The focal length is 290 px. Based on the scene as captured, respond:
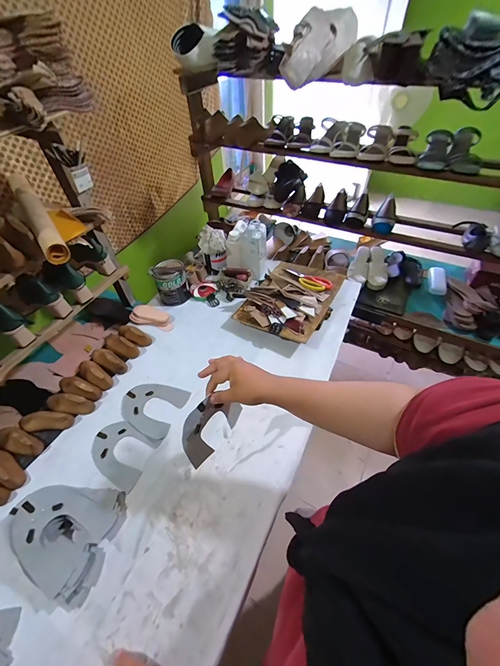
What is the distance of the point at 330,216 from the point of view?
1179 millimetres

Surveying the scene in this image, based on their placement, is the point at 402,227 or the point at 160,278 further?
the point at 402,227

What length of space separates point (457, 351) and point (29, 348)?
1.618m

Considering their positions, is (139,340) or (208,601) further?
(139,340)

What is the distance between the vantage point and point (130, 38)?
1200 mm

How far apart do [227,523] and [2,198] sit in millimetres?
1182

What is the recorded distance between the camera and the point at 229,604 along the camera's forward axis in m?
0.533

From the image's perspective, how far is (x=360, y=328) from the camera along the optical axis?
1462 millimetres

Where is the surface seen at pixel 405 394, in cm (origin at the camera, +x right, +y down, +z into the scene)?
(24.3, 9.6, 45.7)

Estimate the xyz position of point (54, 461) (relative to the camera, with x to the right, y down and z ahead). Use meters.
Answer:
(-0.484, 0.318, 0.724)

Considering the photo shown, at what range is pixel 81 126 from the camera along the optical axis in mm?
1107

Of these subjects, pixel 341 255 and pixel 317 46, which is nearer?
pixel 317 46

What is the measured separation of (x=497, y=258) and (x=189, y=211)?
1.632 m

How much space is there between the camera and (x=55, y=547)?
580 mm

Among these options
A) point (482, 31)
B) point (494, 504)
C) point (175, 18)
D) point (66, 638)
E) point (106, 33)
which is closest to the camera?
point (494, 504)

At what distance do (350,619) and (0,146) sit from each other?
53.78 inches

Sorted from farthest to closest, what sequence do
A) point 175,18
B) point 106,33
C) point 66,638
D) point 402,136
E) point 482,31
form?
point 175,18
point 106,33
point 402,136
point 482,31
point 66,638

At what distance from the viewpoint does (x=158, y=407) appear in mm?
800

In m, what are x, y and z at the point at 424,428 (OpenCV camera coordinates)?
(0.201, 0.110, 0.338)

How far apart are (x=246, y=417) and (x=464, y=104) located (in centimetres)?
100.7

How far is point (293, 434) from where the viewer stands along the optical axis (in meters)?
0.734

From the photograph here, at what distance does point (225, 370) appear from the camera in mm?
520

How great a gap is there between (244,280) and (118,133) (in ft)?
2.865
